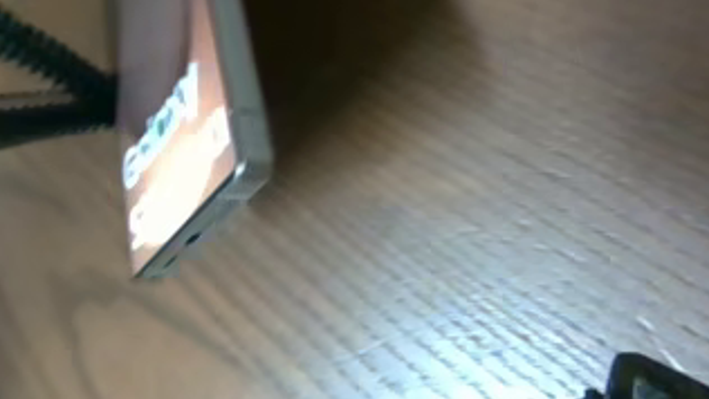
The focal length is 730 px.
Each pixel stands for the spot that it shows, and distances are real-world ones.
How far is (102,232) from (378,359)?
0.122m

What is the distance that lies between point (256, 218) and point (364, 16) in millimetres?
70

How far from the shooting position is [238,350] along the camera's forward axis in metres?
0.236

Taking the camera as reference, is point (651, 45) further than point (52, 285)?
No

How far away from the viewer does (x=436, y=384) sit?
0.664 ft

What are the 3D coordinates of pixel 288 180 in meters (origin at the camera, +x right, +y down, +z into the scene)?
(-0.021, -0.006, 0.225)

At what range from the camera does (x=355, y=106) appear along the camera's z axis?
0.212 meters

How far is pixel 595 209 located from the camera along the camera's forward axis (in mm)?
182

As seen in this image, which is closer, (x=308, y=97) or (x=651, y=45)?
(x=651, y=45)

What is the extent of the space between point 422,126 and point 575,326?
6.2 centimetres

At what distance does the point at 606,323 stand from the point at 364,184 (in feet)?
0.230

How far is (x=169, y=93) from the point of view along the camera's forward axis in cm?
18.4

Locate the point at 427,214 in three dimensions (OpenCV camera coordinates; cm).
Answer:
(1.8, 0.4, 20.3)

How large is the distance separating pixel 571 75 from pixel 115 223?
16.6cm

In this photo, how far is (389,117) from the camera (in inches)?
8.16

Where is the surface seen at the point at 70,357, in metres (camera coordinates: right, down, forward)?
(-0.115, 0.065, 0.281)

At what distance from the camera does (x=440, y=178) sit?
200 millimetres

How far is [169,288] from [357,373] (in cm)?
7.8

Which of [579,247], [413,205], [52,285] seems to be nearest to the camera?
[579,247]

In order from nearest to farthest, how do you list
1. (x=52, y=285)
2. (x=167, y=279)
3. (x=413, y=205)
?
(x=413, y=205) → (x=167, y=279) → (x=52, y=285)

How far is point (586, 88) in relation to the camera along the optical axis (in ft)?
0.598

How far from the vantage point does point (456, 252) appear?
7.82 inches
